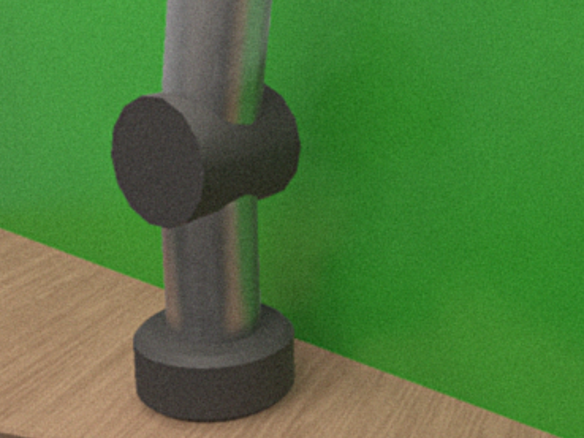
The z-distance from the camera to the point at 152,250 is 61.0 centimeters.
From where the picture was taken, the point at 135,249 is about 62.4 centimeters away.
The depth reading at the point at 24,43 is 66.8 centimeters.
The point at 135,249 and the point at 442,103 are 28.5 centimeters apart.
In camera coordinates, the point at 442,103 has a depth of 41.8 centimeters.
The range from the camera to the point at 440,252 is 43.8 centimeters.
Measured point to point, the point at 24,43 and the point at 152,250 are 19.5 centimeters apart.
